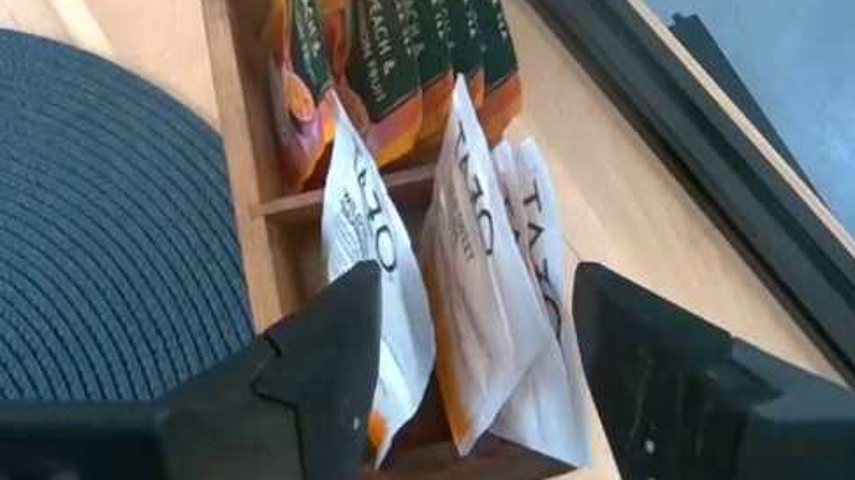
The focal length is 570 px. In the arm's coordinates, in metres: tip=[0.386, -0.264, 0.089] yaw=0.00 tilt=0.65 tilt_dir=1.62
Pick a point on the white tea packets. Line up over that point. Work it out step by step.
White tea packets: at (465, 252)
Where the gripper would land: (471, 313)
Error right in the image ~ -0.002 m
Error up in the image ~ 0.013 m
Image right, in the arm's axes = (cos(yaw), sin(yaw)) = (cos(0.00), sin(0.00)) = (1.000, 0.000)
Image up, in the arm's axes = (-sin(yaw), cos(yaw)) = (0.000, 1.000)
Move = error right * image right + error up * image up = -0.002 * (1.000, 0.000) + 0.013 * (0.000, 1.000) = (-0.002, 0.013) m
Goal = tip + move = (0.386, -0.264) + (-0.002, 0.013) = (0.384, -0.251) m
Length of the move = sqrt((-0.002)**2 + 0.013**2) = 0.013 m
Lined up before the move (within 0.02 m)? 0.013 < 0.02, so yes
